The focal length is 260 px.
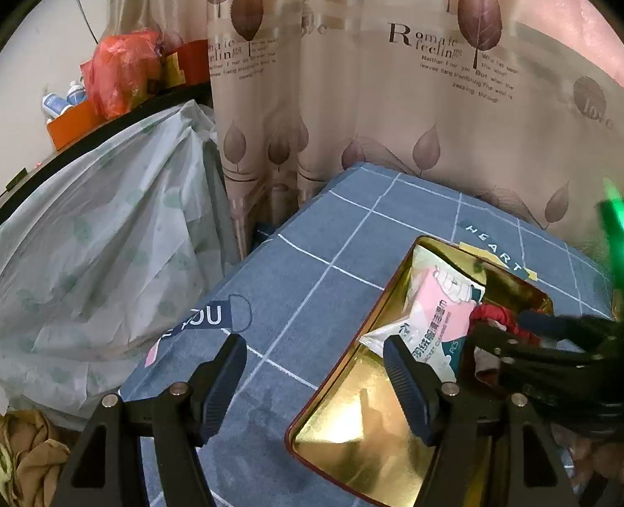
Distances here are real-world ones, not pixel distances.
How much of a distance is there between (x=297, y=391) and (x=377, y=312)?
90mm

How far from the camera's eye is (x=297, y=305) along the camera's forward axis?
24.3cm

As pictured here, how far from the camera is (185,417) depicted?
6.0 cm

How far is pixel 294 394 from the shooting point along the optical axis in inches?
7.10

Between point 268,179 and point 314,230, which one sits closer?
point 314,230

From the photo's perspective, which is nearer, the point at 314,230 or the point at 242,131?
the point at 314,230

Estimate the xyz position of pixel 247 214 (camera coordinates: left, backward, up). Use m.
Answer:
(0.160, -0.618, 0.098)

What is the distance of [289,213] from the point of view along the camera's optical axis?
69.9 centimetres

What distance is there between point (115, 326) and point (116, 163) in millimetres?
388

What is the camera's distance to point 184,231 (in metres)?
0.540

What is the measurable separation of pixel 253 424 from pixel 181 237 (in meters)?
0.489

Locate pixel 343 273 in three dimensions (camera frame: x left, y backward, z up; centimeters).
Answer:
(-3.4, -27.4, -2.2)

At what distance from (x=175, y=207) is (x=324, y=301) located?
1.495 feet

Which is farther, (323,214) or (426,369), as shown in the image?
(323,214)

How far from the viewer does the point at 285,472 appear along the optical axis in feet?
0.431

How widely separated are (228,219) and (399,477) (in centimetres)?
68.7

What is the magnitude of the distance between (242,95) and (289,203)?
0.328 metres

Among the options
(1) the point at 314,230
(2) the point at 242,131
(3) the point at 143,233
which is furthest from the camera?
(3) the point at 143,233

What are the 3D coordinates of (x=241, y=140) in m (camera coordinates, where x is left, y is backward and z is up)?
(0.144, -0.470, 0.233)

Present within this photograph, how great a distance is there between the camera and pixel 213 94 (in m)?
0.387

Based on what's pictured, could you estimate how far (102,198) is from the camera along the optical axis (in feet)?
1.286

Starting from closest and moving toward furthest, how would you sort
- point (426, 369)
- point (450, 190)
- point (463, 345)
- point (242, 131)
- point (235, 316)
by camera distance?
1. point (426, 369)
2. point (463, 345)
3. point (235, 316)
4. point (450, 190)
5. point (242, 131)

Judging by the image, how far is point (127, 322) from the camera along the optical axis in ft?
1.640
